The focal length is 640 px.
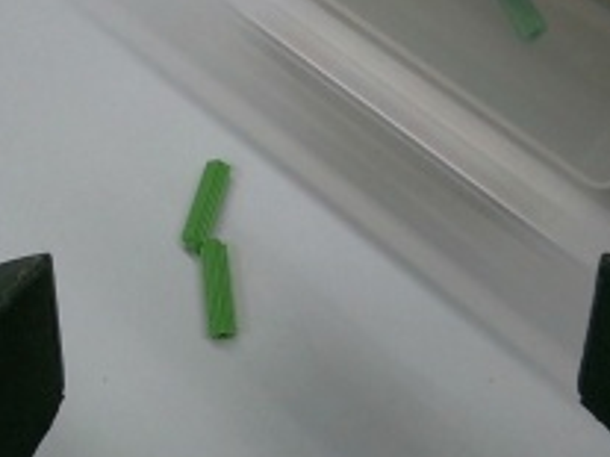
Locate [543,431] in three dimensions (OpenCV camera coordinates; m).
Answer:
(0.056, 0.048, 0.154)

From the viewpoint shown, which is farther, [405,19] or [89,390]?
[405,19]

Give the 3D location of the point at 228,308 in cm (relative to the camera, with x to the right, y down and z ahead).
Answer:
(-1.9, 2.0, 15.8)

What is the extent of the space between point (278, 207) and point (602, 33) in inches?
4.65

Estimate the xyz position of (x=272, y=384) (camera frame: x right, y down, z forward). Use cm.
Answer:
(-0.8, 3.7, 15.2)

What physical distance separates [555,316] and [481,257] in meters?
0.023

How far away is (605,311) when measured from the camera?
0.300 ft

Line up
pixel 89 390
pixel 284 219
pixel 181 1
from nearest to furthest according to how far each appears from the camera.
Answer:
pixel 89 390 < pixel 284 219 < pixel 181 1

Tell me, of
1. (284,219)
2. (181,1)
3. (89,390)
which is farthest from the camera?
(181,1)

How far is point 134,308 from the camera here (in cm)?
15.7

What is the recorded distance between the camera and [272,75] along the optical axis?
0.188m

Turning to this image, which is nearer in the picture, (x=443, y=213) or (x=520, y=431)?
(x=520, y=431)

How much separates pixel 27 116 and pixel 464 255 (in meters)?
0.125

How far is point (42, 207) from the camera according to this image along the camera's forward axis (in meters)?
0.165

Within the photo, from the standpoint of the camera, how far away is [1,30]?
0.609 feet

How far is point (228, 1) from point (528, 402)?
5.59 inches

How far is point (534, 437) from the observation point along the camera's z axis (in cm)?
15.3

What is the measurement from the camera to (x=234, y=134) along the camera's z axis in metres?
0.179

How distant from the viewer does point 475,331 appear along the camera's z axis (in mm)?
162

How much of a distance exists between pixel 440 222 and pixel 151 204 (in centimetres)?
7.7

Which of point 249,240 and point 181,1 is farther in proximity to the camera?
point 181,1

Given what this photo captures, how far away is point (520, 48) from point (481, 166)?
44 mm

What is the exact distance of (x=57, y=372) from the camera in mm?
89
